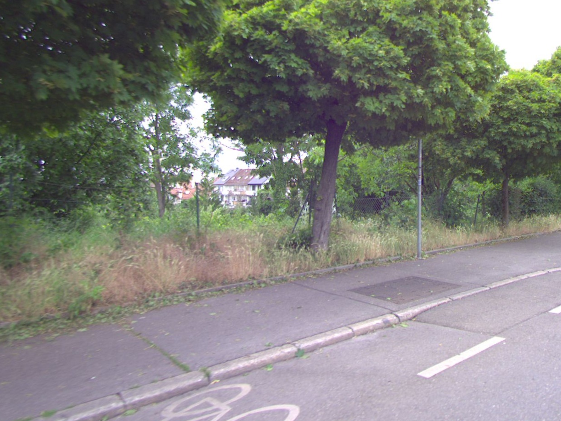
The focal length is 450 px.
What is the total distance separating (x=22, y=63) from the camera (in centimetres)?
422

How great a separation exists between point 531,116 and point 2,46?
11.5 metres

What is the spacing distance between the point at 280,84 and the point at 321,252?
10.2 ft

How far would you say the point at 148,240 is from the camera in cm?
704

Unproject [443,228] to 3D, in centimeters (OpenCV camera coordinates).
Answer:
(445, 48, 1209)

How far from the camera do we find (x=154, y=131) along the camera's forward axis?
20.6m

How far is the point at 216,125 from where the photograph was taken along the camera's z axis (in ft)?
30.2

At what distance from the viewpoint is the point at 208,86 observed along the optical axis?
24.4 ft

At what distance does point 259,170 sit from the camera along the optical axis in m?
26.0

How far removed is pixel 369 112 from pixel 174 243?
377 cm

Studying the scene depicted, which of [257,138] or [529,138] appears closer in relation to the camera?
[257,138]

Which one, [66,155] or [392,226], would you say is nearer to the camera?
[392,226]

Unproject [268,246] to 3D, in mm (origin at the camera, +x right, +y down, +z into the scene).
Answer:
(-215, 642, 8565)

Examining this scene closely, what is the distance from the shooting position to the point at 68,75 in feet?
13.5

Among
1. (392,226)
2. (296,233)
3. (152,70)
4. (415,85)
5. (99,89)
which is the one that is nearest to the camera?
(99,89)

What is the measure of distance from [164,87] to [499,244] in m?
9.89

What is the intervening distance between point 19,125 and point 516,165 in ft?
37.5

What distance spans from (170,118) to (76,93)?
16.8m

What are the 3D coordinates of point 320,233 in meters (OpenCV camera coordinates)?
(0.77, 0.43, 8.68)

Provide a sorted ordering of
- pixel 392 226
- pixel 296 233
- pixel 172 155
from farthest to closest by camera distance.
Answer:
pixel 172 155 → pixel 392 226 → pixel 296 233

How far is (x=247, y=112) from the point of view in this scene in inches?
291

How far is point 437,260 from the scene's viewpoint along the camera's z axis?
9218mm

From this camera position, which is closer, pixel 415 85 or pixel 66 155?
pixel 415 85
